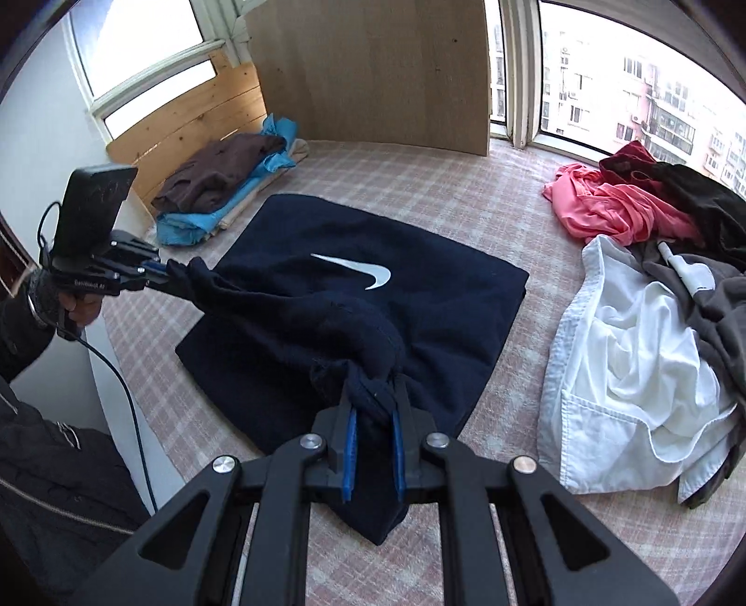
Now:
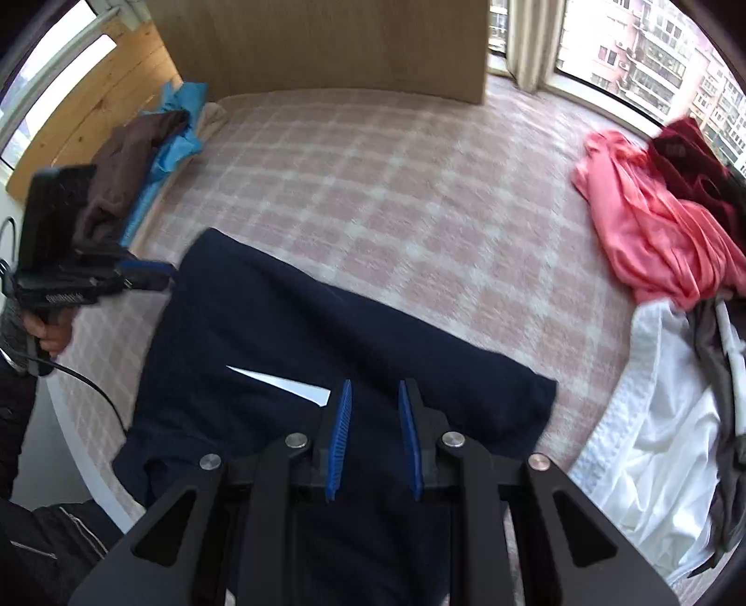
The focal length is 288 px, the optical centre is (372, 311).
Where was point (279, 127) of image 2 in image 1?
[351, 161]
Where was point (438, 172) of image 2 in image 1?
[455, 188]
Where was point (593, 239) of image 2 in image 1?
[554, 219]
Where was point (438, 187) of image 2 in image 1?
[455, 195]
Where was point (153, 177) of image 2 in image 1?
[256, 173]
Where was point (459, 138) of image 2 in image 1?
[469, 173]
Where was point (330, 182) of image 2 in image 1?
[387, 191]
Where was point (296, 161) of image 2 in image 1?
[365, 179]
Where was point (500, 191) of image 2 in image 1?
[492, 197]
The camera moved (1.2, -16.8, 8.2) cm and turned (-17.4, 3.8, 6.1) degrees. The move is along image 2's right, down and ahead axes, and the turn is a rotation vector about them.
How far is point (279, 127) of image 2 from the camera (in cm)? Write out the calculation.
In image 1: (351, 161)
Lens distortion: too large to triangulate
Depth ≈ 28.3 cm
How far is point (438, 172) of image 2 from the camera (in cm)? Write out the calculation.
In image 1: (455, 188)
Lens distortion: too large to triangulate
Depth ≈ 22.6 cm
